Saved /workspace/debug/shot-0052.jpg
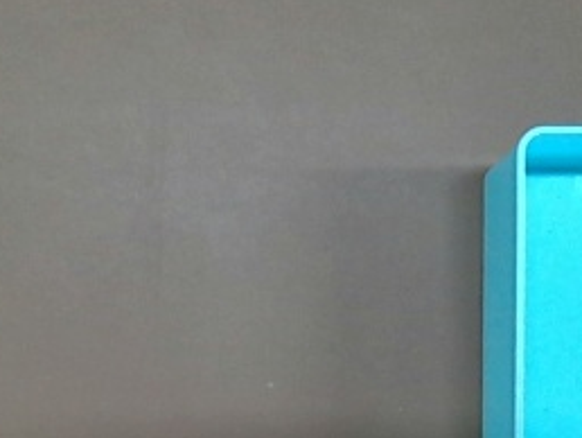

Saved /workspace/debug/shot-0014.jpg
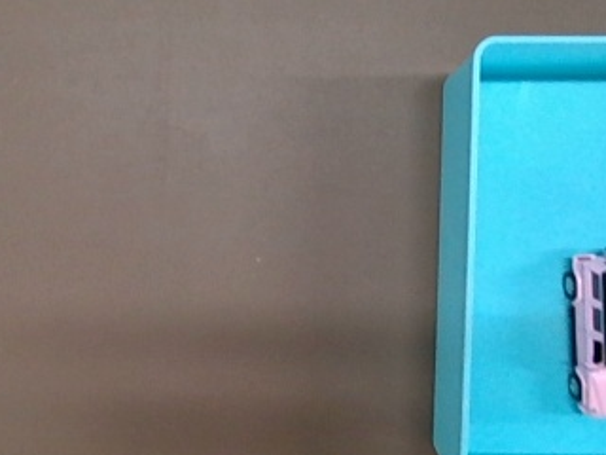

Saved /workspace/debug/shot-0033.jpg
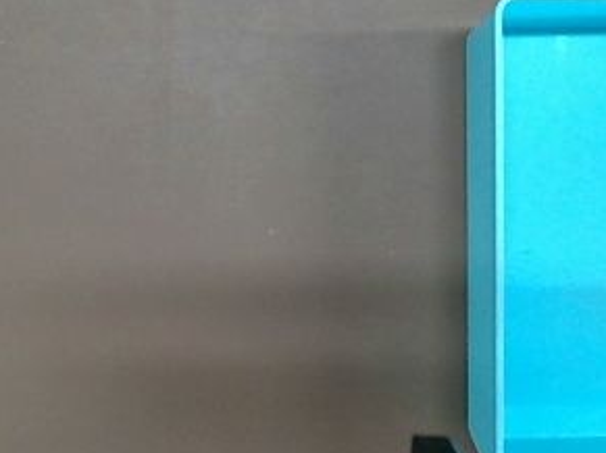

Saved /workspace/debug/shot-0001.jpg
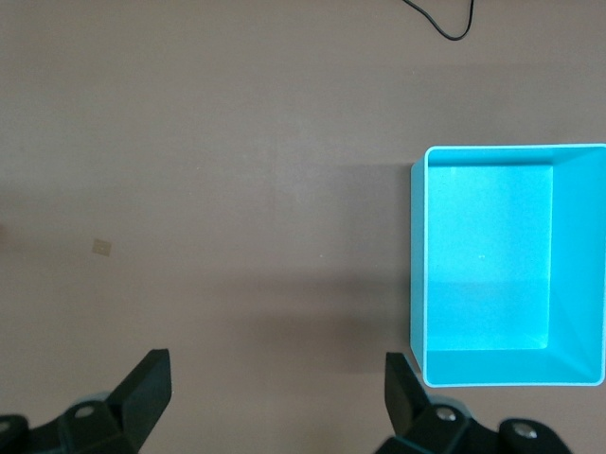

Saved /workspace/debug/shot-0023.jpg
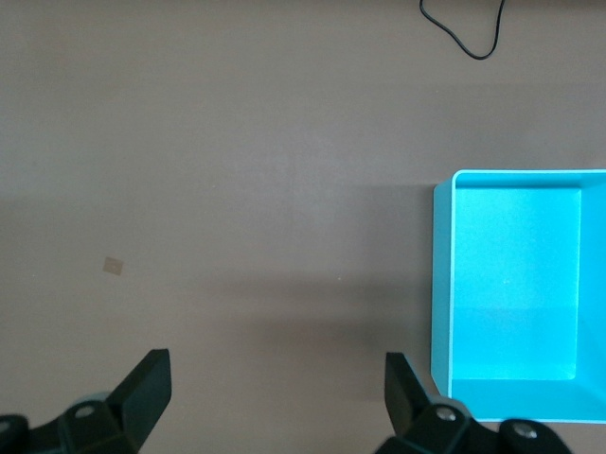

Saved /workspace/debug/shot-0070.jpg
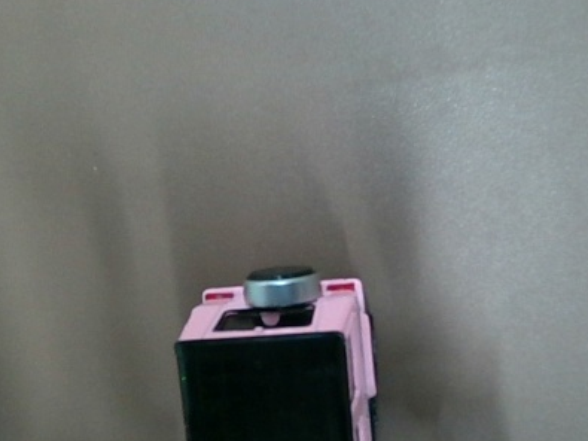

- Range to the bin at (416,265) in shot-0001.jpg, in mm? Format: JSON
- {"answer_mm": 530}
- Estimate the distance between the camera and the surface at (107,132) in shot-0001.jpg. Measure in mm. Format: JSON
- {"answer_mm": 579}
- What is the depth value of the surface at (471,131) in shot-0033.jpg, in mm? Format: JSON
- {"answer_mm": 564}
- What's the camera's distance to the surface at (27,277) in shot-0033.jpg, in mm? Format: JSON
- {"answer_mm": 581}
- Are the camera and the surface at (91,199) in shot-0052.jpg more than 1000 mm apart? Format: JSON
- {"answer": false}
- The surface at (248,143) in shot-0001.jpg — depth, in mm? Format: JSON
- {"answer_mm": 576}
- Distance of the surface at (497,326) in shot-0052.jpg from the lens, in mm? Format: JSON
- {"answer_mm": 538}
